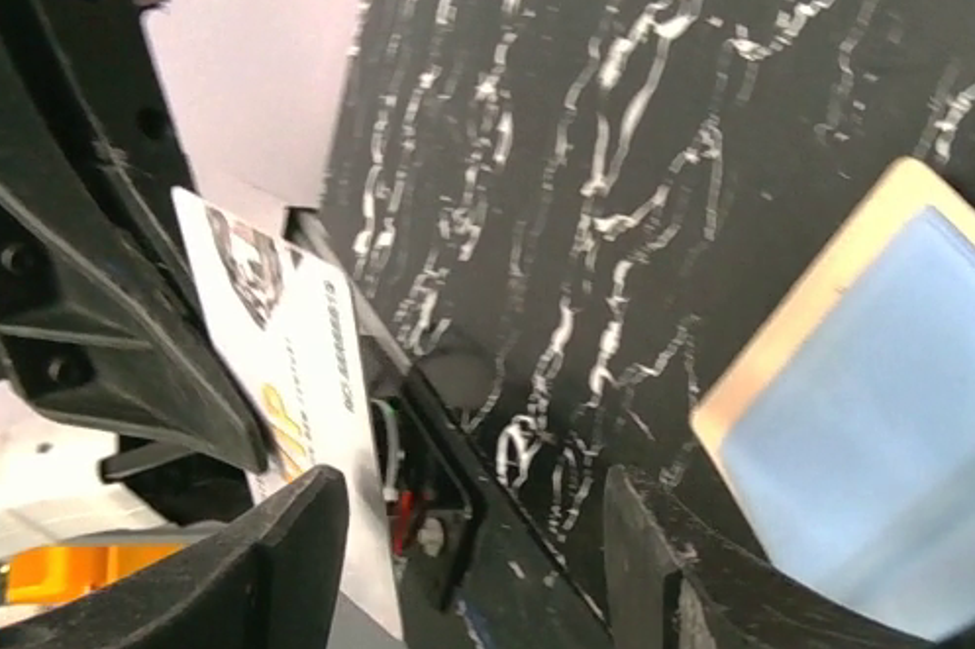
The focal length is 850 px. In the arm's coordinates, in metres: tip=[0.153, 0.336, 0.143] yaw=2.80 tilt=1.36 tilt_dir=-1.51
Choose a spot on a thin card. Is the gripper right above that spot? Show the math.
Thin card: at (277, 300)
Where the gripper would land: (905, 508)
Offset right in the picture ≈ -0.008 m
Offset up in the picture ≈ 0.031 m
Picture right, in the arm's axes = (cos(yaw), sin(yaw)) = (cos(2.80), sin(2.80)) = (-0.942, 0.335)
Picture up, in the arm's axes = (-sin(yaw), cos(yaw)) = (-0.335, -0.942)
Move = offset right * picture right + offset up * picture up = -0.008 * (-0.942, 0.335) + 0.031 * (-0.335, -0.942) = (-0.003, -0.032) m
New position = tip + move = (0.153, 0.336) + (-0.003, -0.032) = (0.150, 0.304) m
Length of the move = sqrt((-0.003)^2 + (-0.032)^2) = 0.032 m
Lined up (within 0.02 m)? 0.032 >= 0.02, so no
